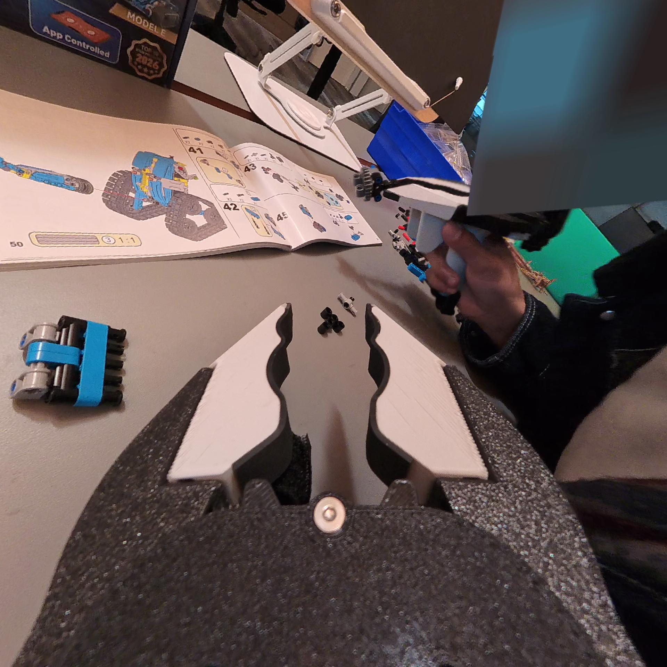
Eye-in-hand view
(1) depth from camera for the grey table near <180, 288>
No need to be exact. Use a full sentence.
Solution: The grey table near <180, 288> has a depth from the camera of 18 centimetres.
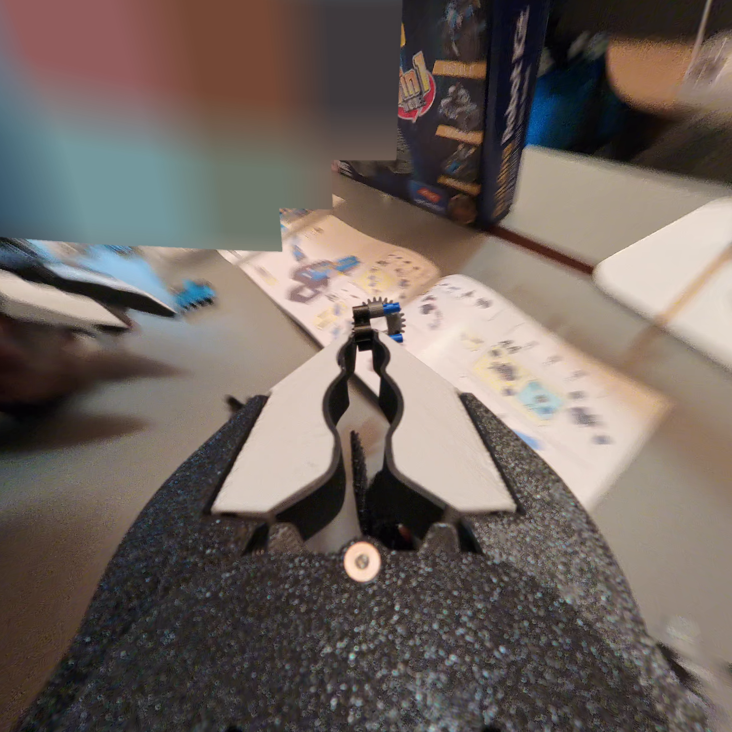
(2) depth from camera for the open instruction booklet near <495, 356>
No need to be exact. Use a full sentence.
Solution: The open instruction booklet near <495, 356> has a depth from the camera of 22 centimetres.
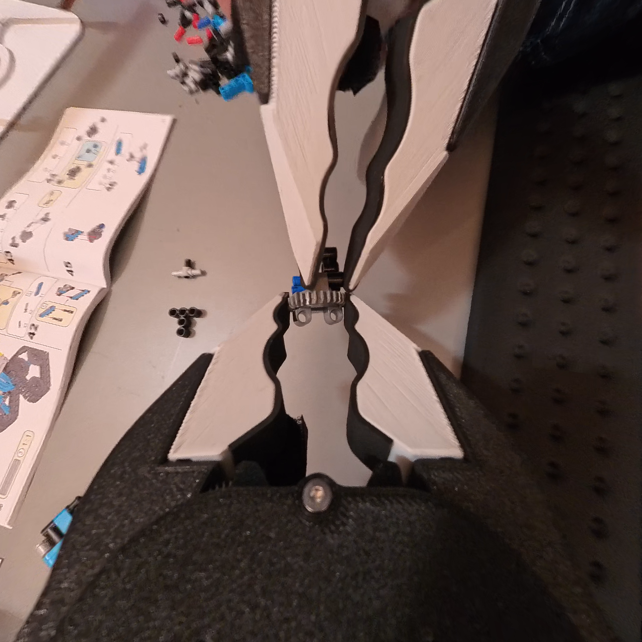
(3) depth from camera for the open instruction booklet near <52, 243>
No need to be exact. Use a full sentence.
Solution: The open instruction booklet near <52, 243> has a depth from the camera of 23 centimetres.
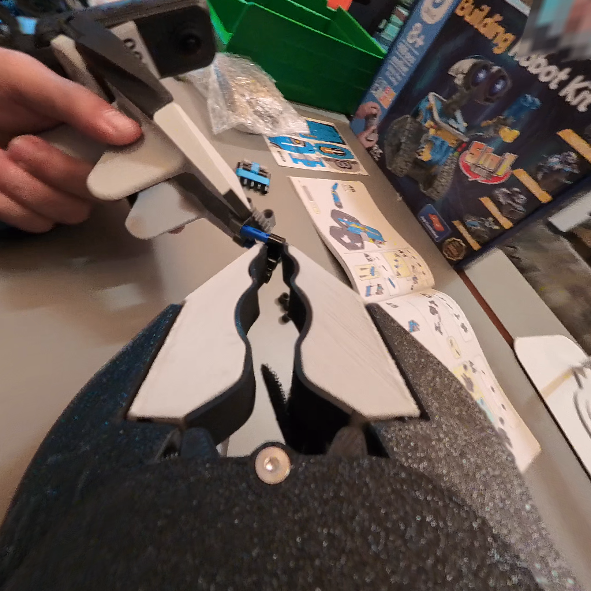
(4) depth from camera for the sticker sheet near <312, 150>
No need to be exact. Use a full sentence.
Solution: The sticker sheet near <312, 150> has a depth from the camera of 42 centimetres.
